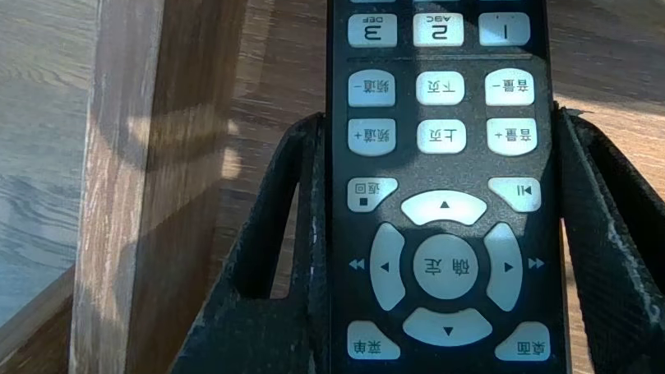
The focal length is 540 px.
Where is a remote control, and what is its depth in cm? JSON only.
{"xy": [449, 325], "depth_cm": 8.3}
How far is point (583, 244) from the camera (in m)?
0.078
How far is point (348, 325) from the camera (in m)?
0.083
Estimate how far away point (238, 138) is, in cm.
17.1
